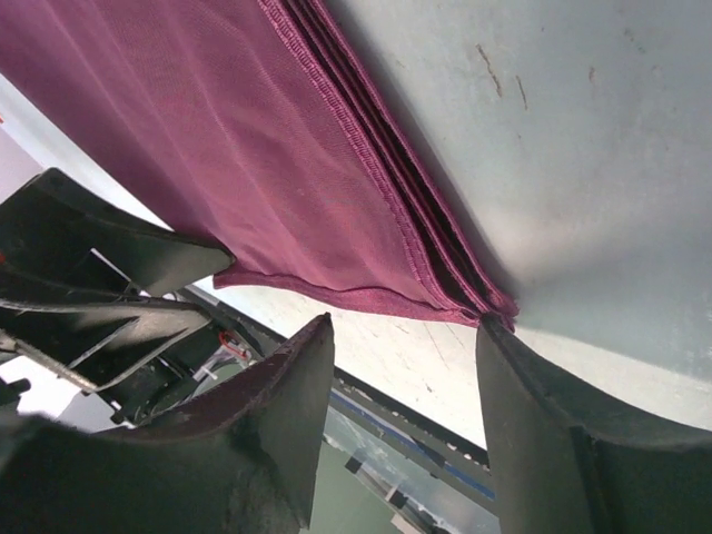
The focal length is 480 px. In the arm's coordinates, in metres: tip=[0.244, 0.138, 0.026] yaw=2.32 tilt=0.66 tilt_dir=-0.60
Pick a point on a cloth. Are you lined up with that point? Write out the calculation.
Cloth: pixel (210, 94)
Going straight down, the gripper lands at: (425, 297)
Offset right in the image ≈ -0.083 m
Offset up in the image ≈ 0.038 m
Image right, in the arm's axes = (cos(yaw), sin(yaw)) = (cos(2.32), sin(2.32)) = (-0.681, 0.732)
Image up, in the arm's axes = (-sin(yaw), cos(yaw)) = (-0.732, -0.681)
Move = offset right × image right + offset up × image up = -0.083 × (-0.681, 0.732) + 0.038 × (-0.732, -0.681) = (0.029, -0.087) m
New position = tip + move = (0.244, 0.138) + (0.029, -0.087) = (0.273, 0.051) m
Distance to move = √(0.029² + (-0.087)²) = 0.092 m
Lined up (within 0.02 m)? 0.092 ≥ 0.02, so no
